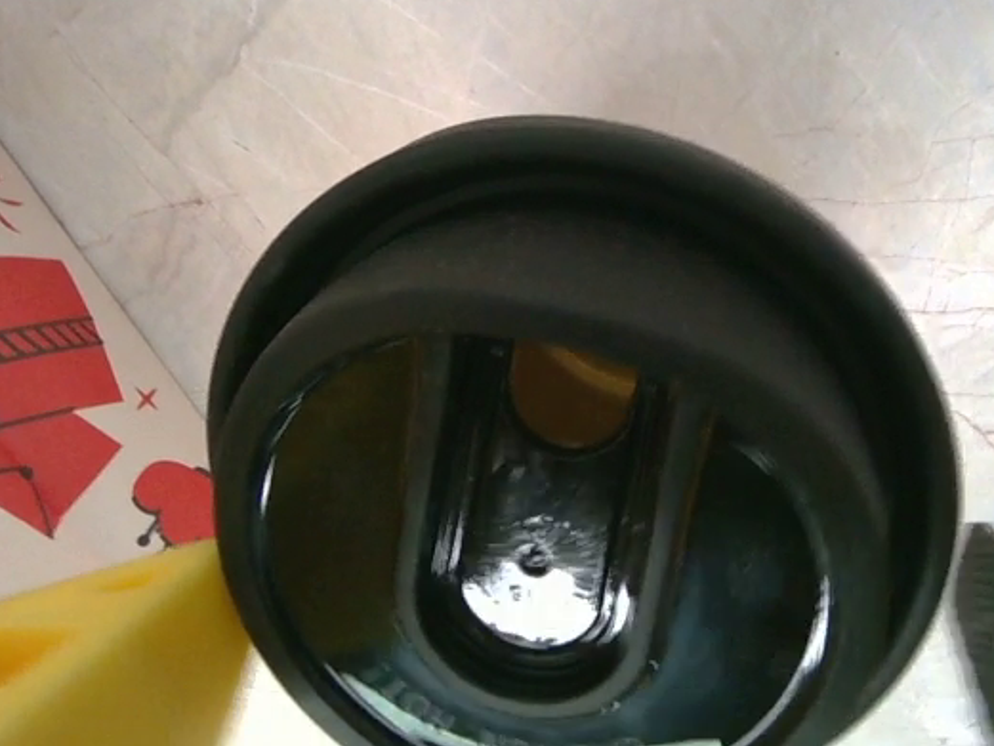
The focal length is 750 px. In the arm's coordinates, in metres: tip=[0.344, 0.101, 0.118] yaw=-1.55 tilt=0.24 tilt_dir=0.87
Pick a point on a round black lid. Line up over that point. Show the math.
Round black lid: at (569, 445)
Spot straight below the gripper: (609, 577)
Error right in the picture ≈ -0.004 m
Error up in the picture ≈ 0.021 m
Picture right, in the arm's axes = (cos(yaw), sin(yaw)) = (cos(-1.55), sin(-1.55)) = (0.021, -1.000)
Picture up, in the arm's axes = (-sin(yaw), cos(yaw)) = (1.000, 0.021)
Move = error right × picture right + error up × picture up = -0.004 × (0.021, -1.000) + 0.021 × (1.000, 0.021) = (0.021, 0.004) m
Goal = tip + move = (0.344, 0.101) + (0.021, 0.004) = (0.365, 0.105) m
Distance to move = √(0.021² + 0.004²) = 0.021 m
Lined up before the move (within 0.02 m)? 0.021 ≥ 0.02, so no
